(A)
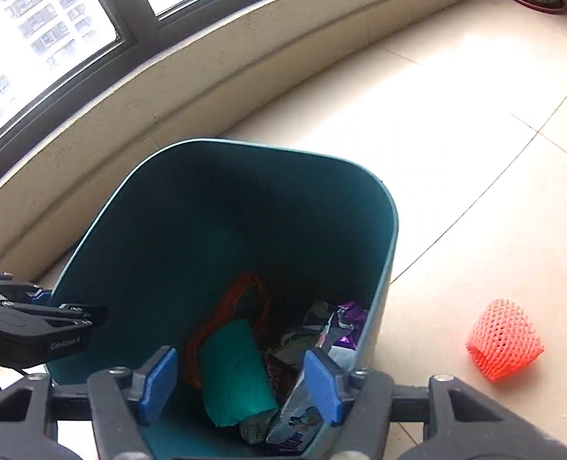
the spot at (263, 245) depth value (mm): 389
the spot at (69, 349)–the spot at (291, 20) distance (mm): 729
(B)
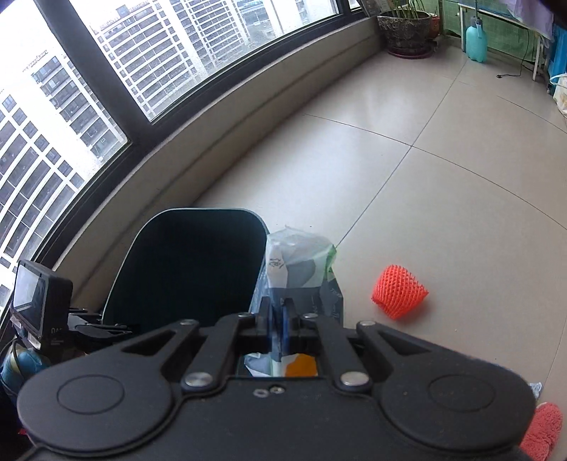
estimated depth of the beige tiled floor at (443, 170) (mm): 576
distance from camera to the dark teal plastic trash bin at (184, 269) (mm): 419
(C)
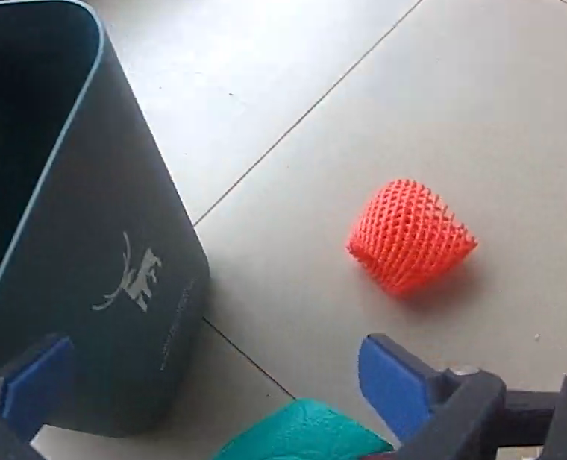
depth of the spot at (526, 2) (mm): 611
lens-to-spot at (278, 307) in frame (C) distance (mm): 470
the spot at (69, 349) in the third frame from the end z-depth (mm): 197
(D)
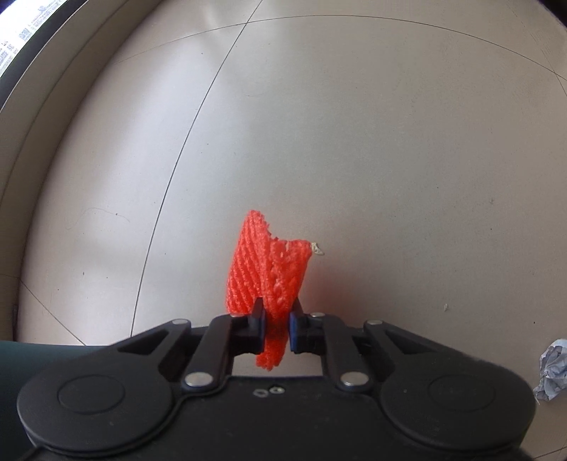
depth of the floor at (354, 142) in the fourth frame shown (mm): 245
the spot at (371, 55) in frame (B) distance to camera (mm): 1042
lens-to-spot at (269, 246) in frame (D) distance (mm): 133
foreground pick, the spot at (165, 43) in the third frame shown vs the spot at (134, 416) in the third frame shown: spot at (134, 416) in the third frame shown
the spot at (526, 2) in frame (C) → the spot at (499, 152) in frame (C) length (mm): 249
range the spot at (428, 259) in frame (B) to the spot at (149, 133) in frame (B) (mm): 772
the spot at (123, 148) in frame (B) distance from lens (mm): 628
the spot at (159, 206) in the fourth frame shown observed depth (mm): 289
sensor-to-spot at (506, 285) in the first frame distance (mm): 454
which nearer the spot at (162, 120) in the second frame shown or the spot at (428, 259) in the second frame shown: spot at (428, 259) in the second frame shown
